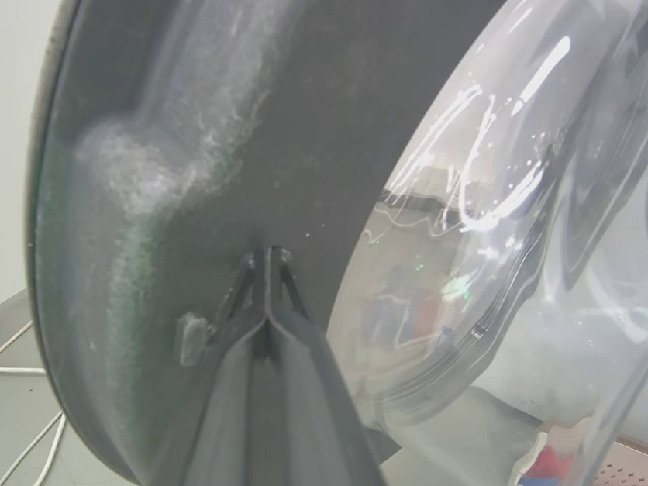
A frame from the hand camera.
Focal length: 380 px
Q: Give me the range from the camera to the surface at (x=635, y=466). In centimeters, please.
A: 49.8 centimeters
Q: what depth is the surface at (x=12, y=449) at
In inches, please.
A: 21.6 inches
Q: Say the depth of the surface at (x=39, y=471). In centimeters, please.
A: 53.2 centimeters
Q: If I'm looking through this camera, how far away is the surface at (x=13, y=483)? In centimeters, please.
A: 51.3 centimeters
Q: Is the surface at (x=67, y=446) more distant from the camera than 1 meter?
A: nope
